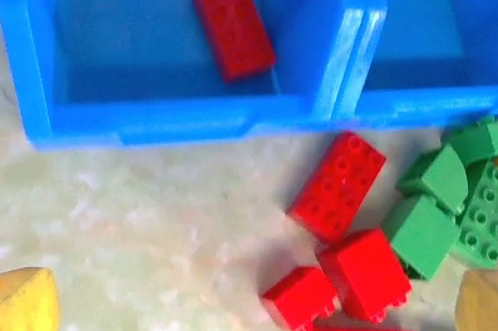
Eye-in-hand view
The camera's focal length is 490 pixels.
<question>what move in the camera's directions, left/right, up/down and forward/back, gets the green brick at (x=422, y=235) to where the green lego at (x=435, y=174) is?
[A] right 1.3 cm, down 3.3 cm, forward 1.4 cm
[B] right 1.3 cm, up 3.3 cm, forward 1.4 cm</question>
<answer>[B]</answer>
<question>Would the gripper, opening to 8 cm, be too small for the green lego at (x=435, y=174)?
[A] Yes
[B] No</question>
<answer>[B]</answer>
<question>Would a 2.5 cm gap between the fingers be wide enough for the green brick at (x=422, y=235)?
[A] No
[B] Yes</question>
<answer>[A]</answer>
